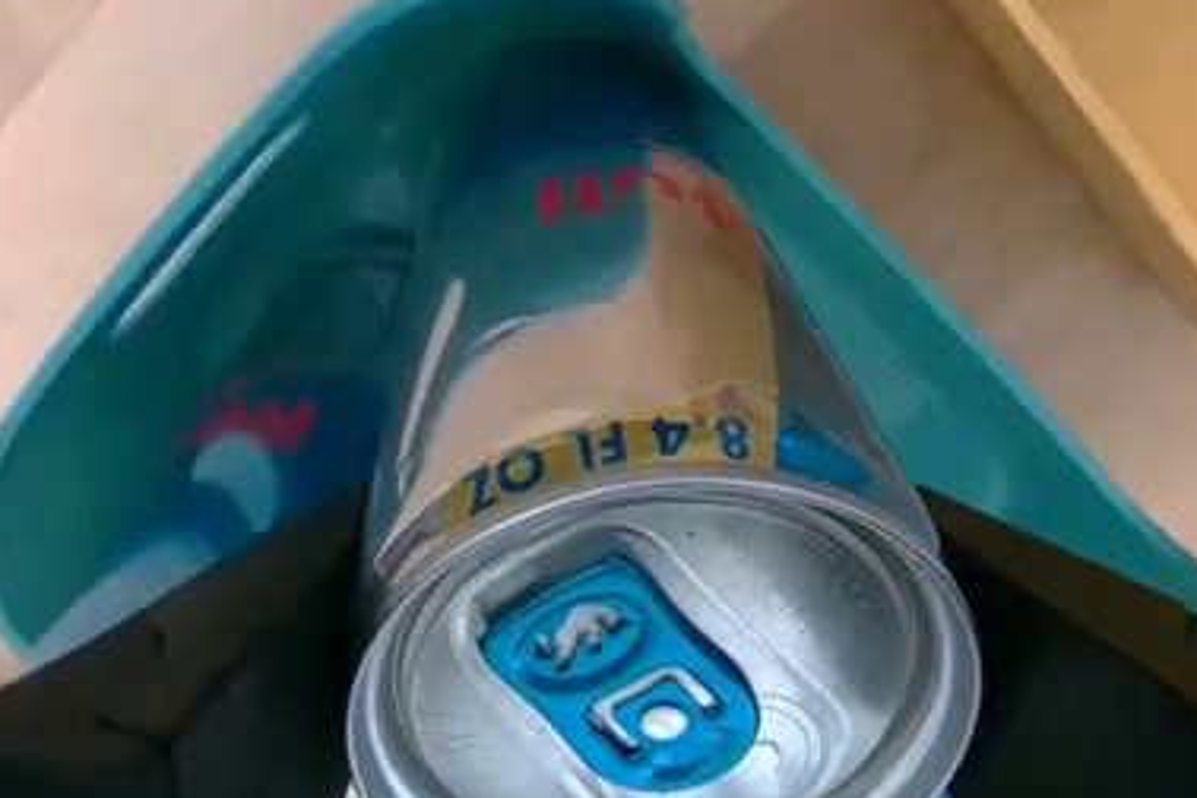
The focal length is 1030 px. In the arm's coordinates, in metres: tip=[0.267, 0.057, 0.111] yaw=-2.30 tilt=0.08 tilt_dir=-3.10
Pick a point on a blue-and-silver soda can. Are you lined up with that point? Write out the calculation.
Blue-and-silver soda can: at (631, 565)
Spot straight below the gripper: (654, 530)
Gap right in the image ≈ -0.006 m
Gap up in the image ≈ 0.015 m (measured in the arm's xy plane; from this camera angle, the point appears below the landing spot)
Image right, in the arm's axes = (cos(yaw), sin(yaw)) = (cos(-2.30), sin(-2.30)) = (-0.666, -0.746)
Image up, in the arm's axes = (-sin(yaw), cos(yaw)) = (0.746, -0.666)
Move = gap right · image right + gap up · image up = -0.006 · (-0.666, -0.746) + 0.015 · (0.746, -0.666) = (0.015, -0.006) m
Target = tip + move = (0.267, 0.057) + (0.015, -0.006) = (0.282, 0.051) m
Distance to move = √(0.015² + (-0.006)²) = 0.016 m
Lined up (within 0.02 m)? 0.016 < 0.02, so yes
